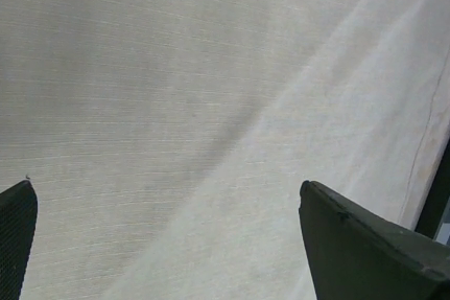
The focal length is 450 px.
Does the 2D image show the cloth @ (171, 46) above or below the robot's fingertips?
Above.
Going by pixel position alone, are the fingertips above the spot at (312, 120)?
No.
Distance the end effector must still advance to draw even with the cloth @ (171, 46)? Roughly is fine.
85 millimetres.
